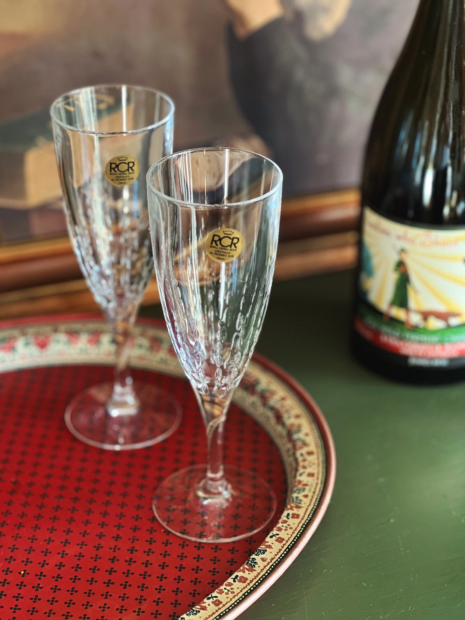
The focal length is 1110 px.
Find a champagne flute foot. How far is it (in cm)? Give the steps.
Location: (214, 511)
Edge pixels: (152, 504), (276, 506)
Size in the image = sqrt((276 - 152)^2 + (506 - 504)^2) = 124 px
Real size ≈ 6.6 cm
Distance = focal length * real size / size in the image = 1110 * 6.6 / 124 = 59.1 cm
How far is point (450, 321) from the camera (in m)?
0.646
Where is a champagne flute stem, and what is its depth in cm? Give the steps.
Location: (214, 452)
Edge pixels: (214, 402), (214, 498)
Size in the image = 498 - 402 = 96 px
Real size ≈ 5.1 cm
Distance = focal length * real size / size in the image = 1110 * 5.1 / 96 = 59.0 cm
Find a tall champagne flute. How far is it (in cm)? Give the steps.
Location: (215, 319)
Edge pixels: (215, 148), (215, 542)
Size in the image = 542 - 148 = 394 px
Real size ≈ 19.2 cm
Distance = focal length * real size / size in the image = 1110 * 19.2 / 394 = 54.1 cm
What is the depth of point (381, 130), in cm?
66.5
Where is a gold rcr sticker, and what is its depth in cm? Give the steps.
Location: (224, 245)
Edge pixels: (205, 250), (243, 238)
Size in the image = sqrt((243 - 205)^2 + (250 - 238)^2) = 40 px
Real size ≈ 1.8 cm
Distance = focal length * real size / size in the image = 1110 * 1.8 / 40 = 50.0 cm
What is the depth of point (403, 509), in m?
0.588
